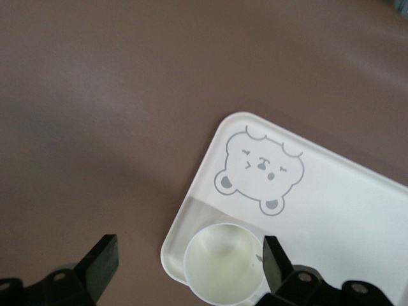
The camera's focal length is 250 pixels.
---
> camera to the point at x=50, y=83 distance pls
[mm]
313 millimeters.
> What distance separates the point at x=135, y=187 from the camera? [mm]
310 millimeters.
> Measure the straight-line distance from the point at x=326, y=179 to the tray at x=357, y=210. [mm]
54 millimeters.
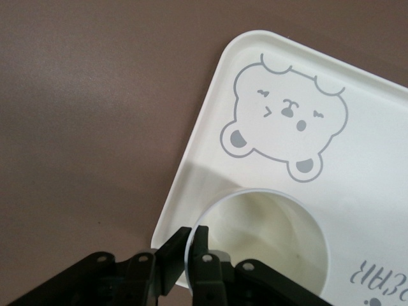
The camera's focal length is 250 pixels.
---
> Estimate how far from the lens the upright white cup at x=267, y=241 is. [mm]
201 millimeters.
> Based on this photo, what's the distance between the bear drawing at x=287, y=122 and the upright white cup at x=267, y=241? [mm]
102 millimeters.
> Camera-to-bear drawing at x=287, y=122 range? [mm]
212 millimeters.
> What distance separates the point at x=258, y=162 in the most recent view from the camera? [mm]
214 millimeters.
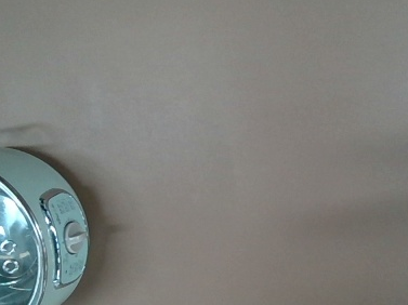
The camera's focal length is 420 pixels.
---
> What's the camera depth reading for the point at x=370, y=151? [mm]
553 millimeters.
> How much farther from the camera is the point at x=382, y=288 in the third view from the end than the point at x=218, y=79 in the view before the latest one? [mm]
103 millimeters.
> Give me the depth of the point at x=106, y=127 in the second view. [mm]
212 millimeters.
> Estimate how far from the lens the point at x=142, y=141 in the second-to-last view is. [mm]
213 millimeters.
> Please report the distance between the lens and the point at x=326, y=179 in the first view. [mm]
308 millimeters.
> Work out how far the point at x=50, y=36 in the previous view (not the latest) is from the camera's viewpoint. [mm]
207 millimeters.
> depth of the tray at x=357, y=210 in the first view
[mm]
308 millimeters.
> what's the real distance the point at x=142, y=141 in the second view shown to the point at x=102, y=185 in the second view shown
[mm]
51 millimeters.
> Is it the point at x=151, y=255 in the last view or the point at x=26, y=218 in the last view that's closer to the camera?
The point at x=26, y=218 in the last view.
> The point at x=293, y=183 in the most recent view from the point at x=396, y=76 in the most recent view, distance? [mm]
196 millimeters.
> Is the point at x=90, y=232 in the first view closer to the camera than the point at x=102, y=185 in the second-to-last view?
No.
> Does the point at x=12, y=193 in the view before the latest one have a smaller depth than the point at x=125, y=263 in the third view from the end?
Yes.
